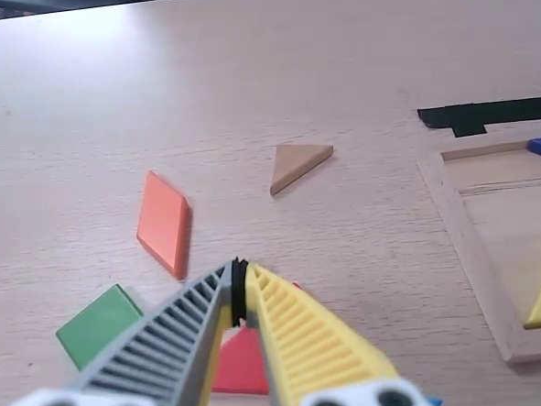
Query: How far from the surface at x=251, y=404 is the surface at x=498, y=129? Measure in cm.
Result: 20.5cm
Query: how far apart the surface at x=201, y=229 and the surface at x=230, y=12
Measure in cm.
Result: 21.5cm
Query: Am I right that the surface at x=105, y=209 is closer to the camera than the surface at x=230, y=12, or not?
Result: yep
